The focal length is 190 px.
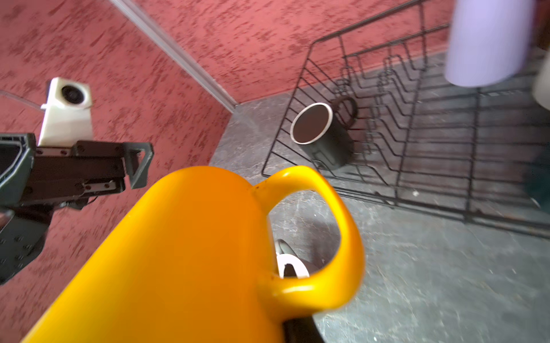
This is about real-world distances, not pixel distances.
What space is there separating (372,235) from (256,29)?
530 mm

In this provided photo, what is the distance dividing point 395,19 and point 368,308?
0.48 metres

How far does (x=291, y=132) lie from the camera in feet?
1.17

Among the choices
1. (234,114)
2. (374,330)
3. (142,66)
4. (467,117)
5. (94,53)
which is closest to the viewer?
(374,330)

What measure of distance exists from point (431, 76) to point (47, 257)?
97.9 cm

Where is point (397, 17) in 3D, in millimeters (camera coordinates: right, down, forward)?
(245, -271, 375)

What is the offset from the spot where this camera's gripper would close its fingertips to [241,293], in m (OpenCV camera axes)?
(-0.008, -0.014, -0.035)

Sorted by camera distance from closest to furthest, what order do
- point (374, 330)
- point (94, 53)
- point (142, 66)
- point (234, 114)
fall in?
point (374, 330), point (94, 53), point (142, 66), point (234, 114)

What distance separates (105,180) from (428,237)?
1.498 feet

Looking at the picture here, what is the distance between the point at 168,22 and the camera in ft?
1.99

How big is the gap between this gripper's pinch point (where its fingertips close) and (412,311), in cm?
27.0

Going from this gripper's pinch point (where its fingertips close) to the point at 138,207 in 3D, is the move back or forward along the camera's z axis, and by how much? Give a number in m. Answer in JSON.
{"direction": "back", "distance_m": 0.017}

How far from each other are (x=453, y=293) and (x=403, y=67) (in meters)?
0.39

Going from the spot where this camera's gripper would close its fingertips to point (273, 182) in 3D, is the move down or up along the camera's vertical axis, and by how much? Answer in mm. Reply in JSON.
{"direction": "up", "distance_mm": 42}

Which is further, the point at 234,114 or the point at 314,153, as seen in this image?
the point at 234,114

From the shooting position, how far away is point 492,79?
0.28m

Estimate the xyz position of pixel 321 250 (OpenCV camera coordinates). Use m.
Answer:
(0.091, 0.143, 0.352)

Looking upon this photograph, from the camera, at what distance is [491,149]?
0.27 metres

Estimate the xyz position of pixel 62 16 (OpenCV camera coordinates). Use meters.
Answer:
(-0.551, -0.370, 0.506)

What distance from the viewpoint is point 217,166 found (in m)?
0.71

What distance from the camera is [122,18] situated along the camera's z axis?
59.5 cm

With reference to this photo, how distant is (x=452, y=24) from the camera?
26.7cm

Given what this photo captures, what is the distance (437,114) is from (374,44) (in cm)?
21.1

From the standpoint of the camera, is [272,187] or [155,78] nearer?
[272,187]

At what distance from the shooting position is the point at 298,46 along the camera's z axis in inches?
20.21

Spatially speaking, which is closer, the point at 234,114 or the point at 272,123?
the point at 272,123

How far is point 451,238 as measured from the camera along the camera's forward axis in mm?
255
